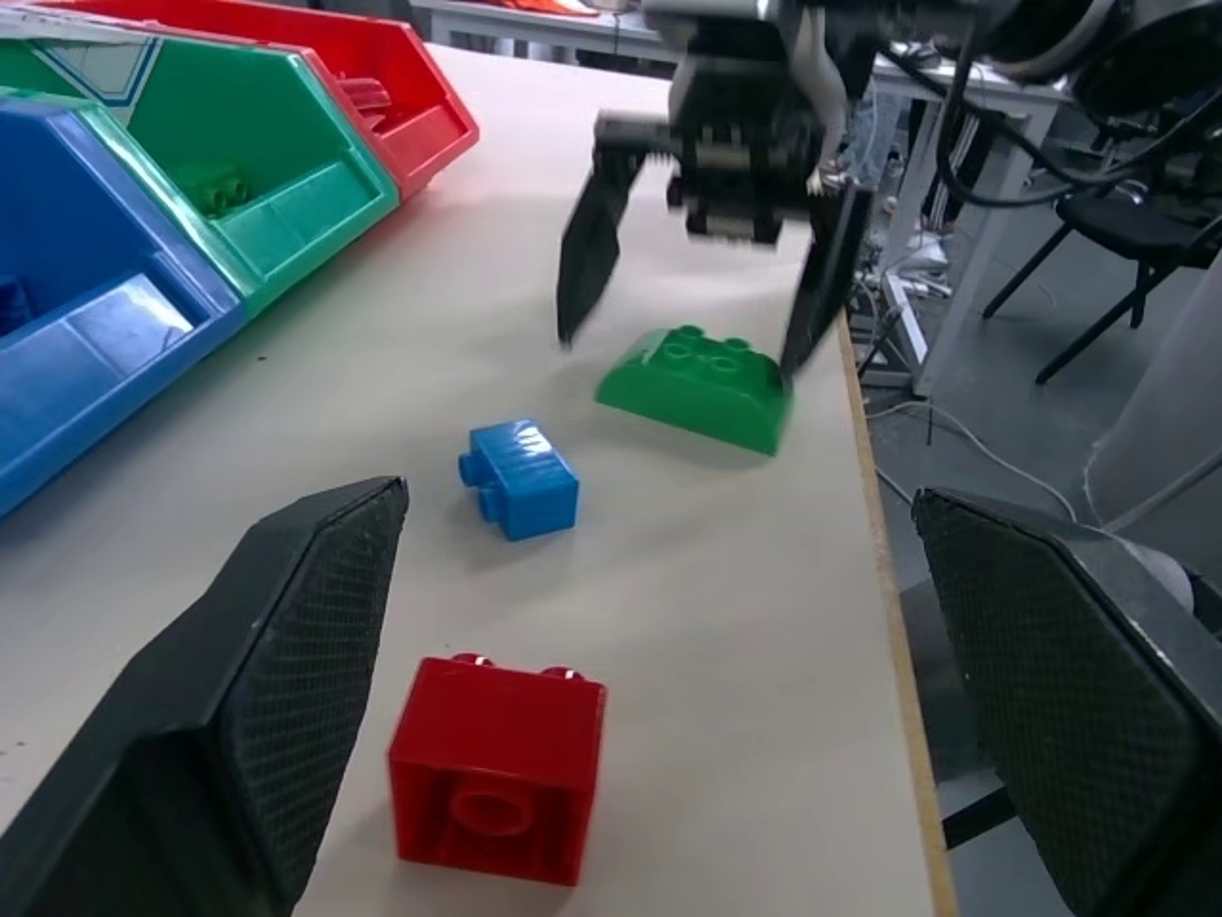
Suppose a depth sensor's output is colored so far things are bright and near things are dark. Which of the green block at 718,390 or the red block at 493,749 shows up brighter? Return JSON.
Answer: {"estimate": "the green block"}
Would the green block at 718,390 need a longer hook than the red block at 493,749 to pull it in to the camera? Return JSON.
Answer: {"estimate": "yes"}
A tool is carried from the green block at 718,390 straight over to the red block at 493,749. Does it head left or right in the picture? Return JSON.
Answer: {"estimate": "left"}
